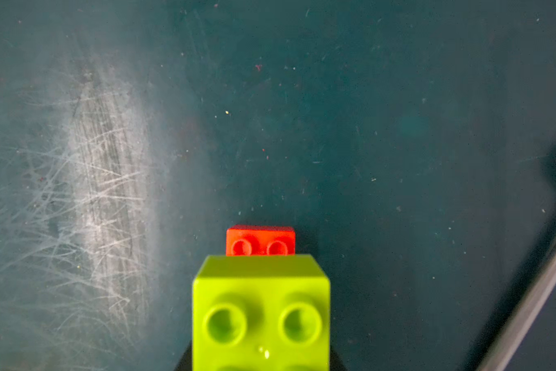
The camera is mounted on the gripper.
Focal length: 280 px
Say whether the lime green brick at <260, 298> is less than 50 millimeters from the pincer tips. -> Yes
